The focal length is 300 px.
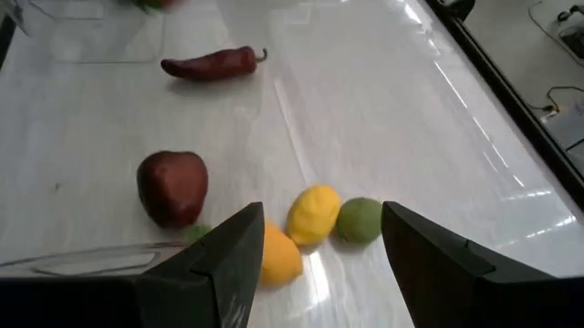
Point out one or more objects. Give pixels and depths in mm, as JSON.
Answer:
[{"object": "dark red chili", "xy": [214, 62], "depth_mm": 405}]

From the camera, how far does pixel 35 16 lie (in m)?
0.449

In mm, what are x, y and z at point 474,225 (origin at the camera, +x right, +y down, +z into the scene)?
(218, 73, 367)

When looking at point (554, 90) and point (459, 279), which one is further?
point (554, 90)

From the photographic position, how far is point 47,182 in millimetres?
318

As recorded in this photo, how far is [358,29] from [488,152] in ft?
1.021

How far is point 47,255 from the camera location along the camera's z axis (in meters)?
0.282

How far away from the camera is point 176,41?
46.6cm

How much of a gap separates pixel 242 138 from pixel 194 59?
0.131 metres

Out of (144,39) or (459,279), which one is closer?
(459,279)

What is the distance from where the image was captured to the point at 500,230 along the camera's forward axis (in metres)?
0.368

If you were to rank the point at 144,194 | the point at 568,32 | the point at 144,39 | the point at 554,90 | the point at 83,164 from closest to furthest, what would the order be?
the point at 144,194 < the point at 83,164 < the point at 144,39 < the point at 554,90 < the point at 568,32

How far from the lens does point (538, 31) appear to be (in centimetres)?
258.6

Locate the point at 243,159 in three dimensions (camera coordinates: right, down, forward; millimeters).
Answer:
(-68, -8, 369)

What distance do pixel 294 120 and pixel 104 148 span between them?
0.236 meters

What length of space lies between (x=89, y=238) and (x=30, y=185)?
0.095m

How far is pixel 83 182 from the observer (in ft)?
1.062

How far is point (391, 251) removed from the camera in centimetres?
9.7
